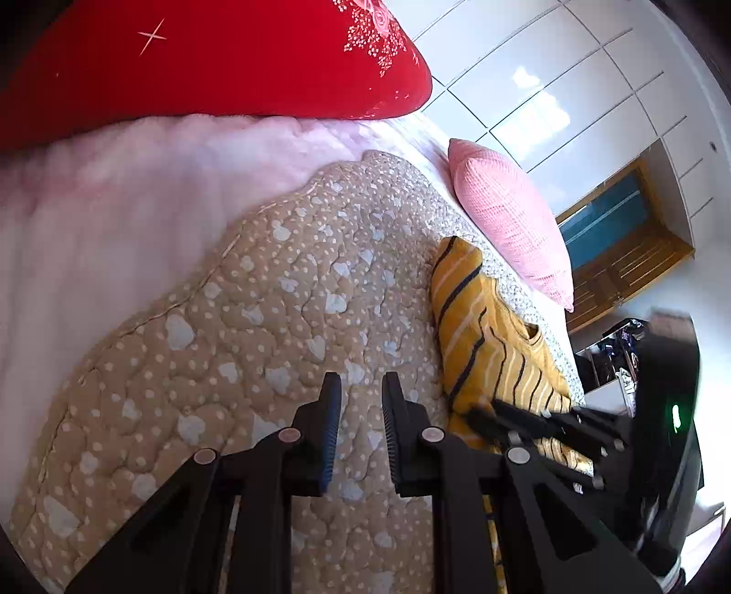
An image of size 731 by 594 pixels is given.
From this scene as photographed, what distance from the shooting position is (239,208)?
0.16 m

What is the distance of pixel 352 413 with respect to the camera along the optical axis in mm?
141

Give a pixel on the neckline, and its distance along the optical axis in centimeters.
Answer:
(530,327), 41.7 centimeters

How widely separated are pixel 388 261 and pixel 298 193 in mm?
92

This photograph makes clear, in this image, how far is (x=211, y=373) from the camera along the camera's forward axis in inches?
4.09

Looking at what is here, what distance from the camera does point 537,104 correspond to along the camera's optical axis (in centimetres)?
126.1

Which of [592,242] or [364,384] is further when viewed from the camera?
[592,242]

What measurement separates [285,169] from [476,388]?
22.7 cm

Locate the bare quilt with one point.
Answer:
(229, 343)

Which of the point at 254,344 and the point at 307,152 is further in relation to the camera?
the point at 307,152

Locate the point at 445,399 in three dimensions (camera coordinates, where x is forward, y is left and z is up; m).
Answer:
(0.196, -0.061, -0.069)

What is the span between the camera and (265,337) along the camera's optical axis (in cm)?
13.0

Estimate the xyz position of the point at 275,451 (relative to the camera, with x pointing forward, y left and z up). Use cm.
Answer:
(7.2, 2.5, -4.2)

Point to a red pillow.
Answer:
(206, 60)

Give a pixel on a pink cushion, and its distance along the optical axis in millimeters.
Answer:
(512,224), 468 millimeters

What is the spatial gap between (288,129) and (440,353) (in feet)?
0.87

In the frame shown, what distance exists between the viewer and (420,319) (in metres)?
0.23

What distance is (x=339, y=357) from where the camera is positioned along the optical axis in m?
0.15

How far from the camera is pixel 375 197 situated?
0.918ft

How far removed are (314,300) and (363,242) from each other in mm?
83

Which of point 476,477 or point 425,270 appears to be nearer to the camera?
point 476,477
